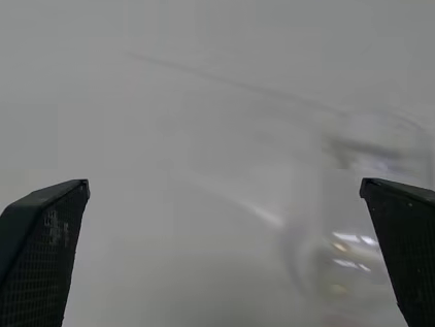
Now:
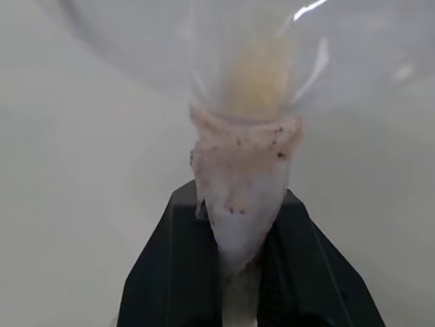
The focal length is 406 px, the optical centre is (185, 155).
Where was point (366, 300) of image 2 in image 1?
on the gripper
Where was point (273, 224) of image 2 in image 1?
on the gripper
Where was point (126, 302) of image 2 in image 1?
on the gripper
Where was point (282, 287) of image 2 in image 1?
on the gripper
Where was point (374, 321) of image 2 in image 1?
on the gripper
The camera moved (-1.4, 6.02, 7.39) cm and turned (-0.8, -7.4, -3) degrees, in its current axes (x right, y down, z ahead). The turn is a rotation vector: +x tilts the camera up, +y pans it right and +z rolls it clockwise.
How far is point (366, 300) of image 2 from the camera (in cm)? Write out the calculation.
Match in image 1: it moves with the camera, so can't triangulate
Depth ≈ 6.2 cm
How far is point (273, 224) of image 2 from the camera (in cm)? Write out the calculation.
Match in image 1: it moves with the camera, so can't triangulate
Depth ≈ 7.0 cm
